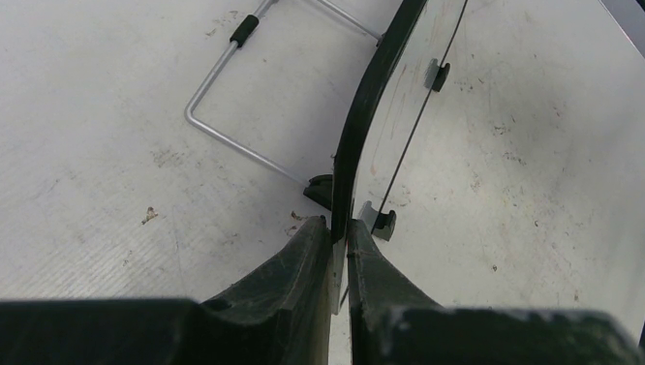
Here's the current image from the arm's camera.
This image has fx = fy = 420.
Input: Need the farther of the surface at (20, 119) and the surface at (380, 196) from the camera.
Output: The surface at (380, 196)
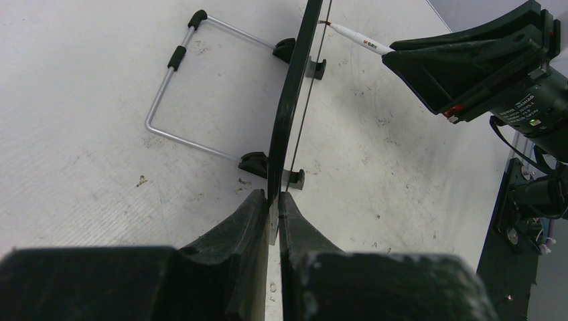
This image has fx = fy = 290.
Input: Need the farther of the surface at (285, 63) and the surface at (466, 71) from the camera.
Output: The surface at (285, 63)
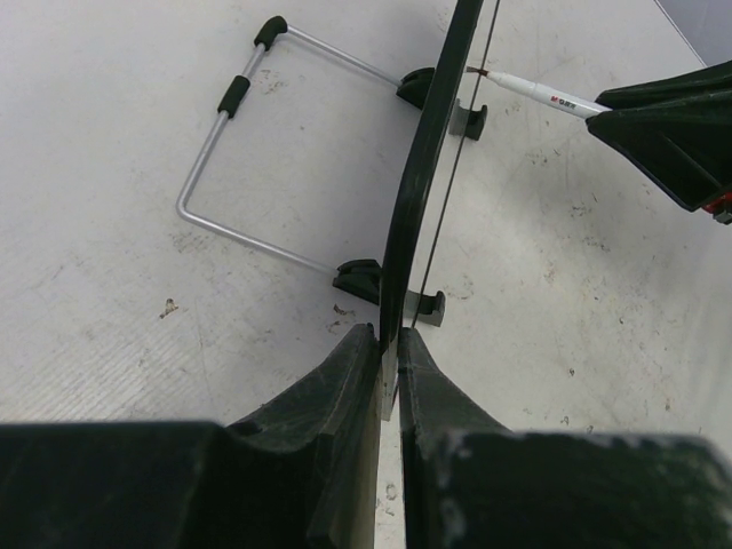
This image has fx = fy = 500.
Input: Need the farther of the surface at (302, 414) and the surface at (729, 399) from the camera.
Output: The surface at (729, 399)
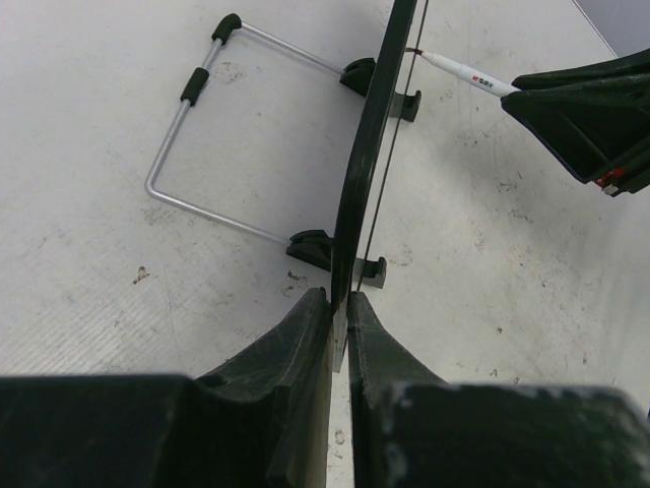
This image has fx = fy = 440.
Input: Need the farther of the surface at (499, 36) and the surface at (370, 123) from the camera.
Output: The surface at (499, 36)
